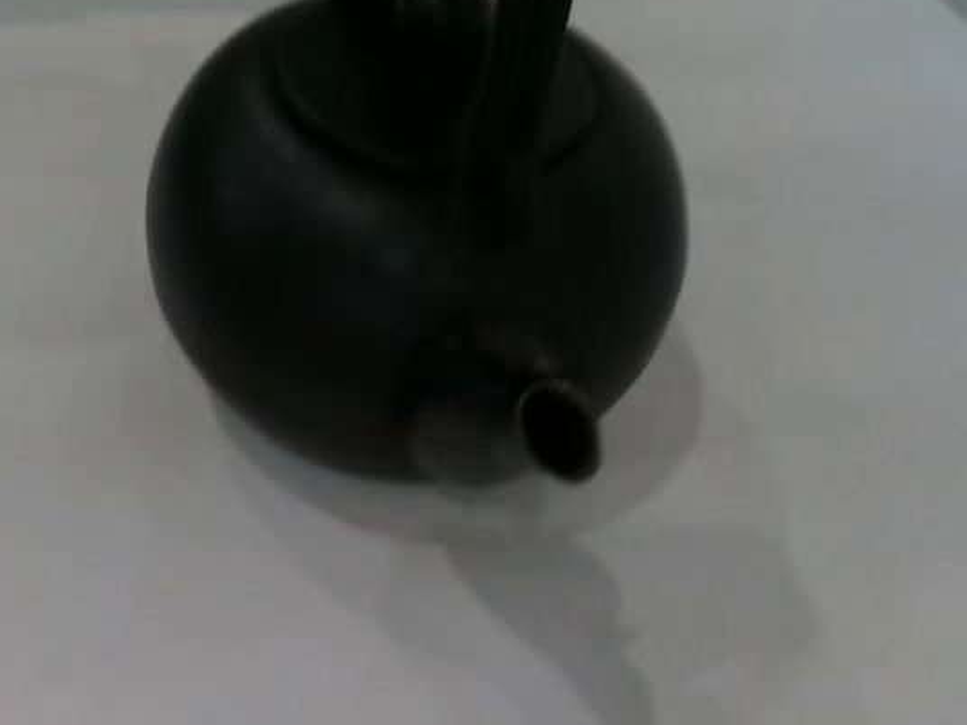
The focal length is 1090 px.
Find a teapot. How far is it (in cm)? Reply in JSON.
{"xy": [415, 210], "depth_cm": 21.6}
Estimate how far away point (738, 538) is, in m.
0.27
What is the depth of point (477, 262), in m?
0.22
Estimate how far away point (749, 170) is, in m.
0.37
